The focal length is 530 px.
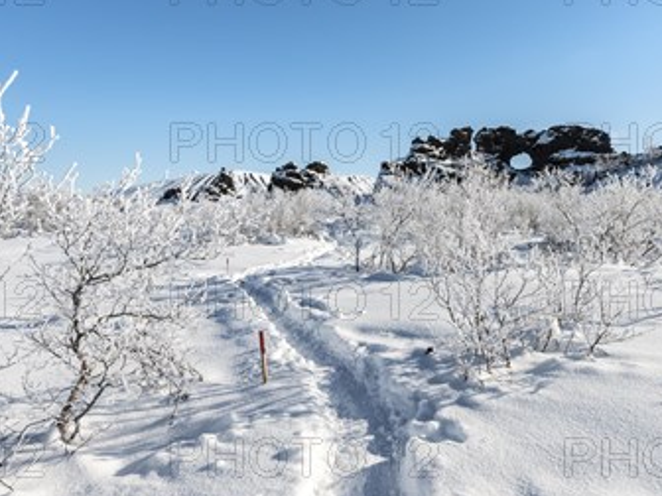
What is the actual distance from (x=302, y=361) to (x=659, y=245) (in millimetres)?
11698

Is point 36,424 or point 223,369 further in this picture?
point 223,369

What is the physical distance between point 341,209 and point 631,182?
10.1 metres

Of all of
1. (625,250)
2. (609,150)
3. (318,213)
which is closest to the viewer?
(625,250)

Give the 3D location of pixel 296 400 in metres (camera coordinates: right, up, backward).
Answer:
(-0.41, -1.89, -6.85)

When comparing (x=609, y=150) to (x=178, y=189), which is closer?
(x=178, y=189)

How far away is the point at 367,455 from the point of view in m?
5.54

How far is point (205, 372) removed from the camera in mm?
8119

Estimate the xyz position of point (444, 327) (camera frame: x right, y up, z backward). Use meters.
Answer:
(1.95, -1.33, -9.00)

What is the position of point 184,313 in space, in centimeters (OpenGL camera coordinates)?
(-169, -74, -635)

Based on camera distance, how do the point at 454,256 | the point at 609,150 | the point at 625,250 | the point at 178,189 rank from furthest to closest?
the point at 609,150 → the point at 625,250 → the point at 454,256 → the point at 178,189

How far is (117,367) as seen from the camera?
19.7 ft

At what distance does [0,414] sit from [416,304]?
7.40 metres

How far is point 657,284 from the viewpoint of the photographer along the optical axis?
1035cm

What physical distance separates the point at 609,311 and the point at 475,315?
2847mm

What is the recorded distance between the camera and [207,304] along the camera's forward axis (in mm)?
13581

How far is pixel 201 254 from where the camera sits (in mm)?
5759

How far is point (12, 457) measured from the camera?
220 inches

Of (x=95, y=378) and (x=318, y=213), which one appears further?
(x=318, y=213)

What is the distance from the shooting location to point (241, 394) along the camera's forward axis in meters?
7.18

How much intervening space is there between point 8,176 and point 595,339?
6.75m

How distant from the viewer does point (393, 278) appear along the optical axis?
15405 mm

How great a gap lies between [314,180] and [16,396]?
177 feet
